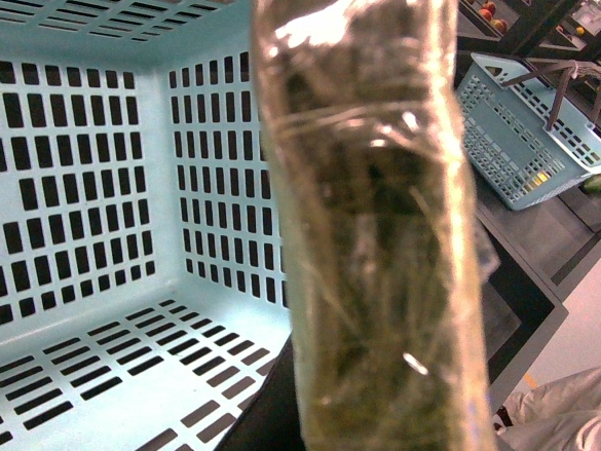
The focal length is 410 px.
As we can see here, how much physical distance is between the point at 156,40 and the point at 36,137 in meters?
0.100

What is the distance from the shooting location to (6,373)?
26.2 centimetres

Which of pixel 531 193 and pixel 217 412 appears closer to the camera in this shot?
pixel 217 412

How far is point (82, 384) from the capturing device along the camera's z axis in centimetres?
25.6

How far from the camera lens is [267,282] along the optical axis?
0.308 metres

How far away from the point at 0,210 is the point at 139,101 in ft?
0.395

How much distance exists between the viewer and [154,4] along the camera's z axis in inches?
8.49

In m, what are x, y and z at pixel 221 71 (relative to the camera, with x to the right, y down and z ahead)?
(-0.053, -0.104, 0.274)

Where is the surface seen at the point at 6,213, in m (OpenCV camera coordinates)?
(-0.185, -0.008, 0.255)

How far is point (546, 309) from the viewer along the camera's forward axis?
0.650m

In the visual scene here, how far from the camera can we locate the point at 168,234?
0.346 meters

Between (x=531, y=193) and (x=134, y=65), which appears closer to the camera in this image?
(x=134, y=65)

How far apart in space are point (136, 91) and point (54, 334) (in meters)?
0.187

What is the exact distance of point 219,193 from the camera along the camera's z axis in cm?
31.0

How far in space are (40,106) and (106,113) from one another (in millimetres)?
43

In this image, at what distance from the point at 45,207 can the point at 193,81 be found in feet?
0.434

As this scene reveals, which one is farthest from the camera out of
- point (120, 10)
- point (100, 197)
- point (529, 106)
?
point (529, 106)

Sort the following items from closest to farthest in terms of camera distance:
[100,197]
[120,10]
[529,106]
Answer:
[120,10] < [100,197] < [529,106]

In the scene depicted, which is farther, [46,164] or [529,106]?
[529,106]

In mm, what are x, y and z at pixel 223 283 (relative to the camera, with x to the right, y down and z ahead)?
(-63, 47, 334)

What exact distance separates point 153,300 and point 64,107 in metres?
0.161

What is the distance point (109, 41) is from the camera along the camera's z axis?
0.861 ft

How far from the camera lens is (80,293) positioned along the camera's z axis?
30.5 centimetres
